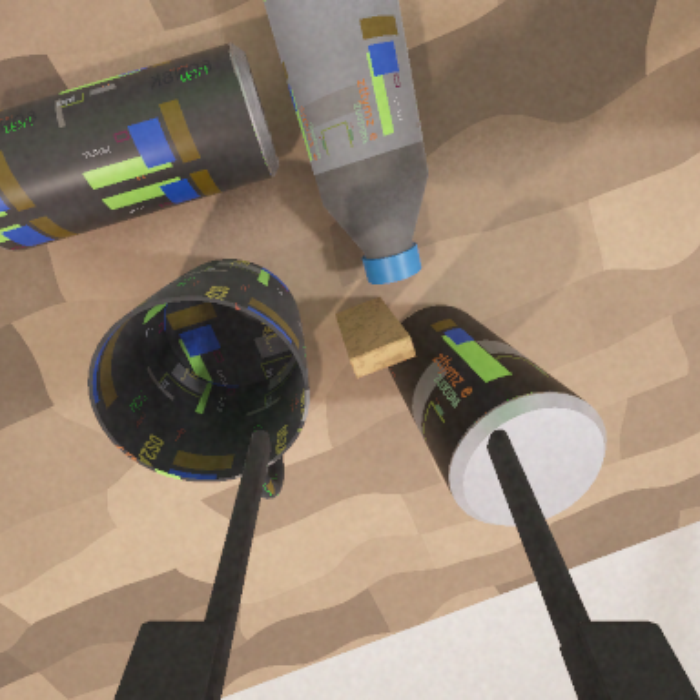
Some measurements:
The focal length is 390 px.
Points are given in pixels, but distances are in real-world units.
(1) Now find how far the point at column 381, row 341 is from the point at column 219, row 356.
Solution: about 11.0 centimetres
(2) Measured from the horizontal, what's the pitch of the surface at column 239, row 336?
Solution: about 0 deg
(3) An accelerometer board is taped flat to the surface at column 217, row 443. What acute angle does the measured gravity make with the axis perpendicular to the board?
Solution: about 89 deg
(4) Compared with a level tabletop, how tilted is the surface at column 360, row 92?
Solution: about 4 deg
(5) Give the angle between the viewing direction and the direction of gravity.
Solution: about 24 deg
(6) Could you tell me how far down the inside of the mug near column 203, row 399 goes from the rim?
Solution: about 8.4 centimetres
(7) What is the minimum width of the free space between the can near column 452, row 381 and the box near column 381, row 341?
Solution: about 1.2 centimetres
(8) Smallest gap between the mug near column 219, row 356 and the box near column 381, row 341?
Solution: about 2.0 centimetres
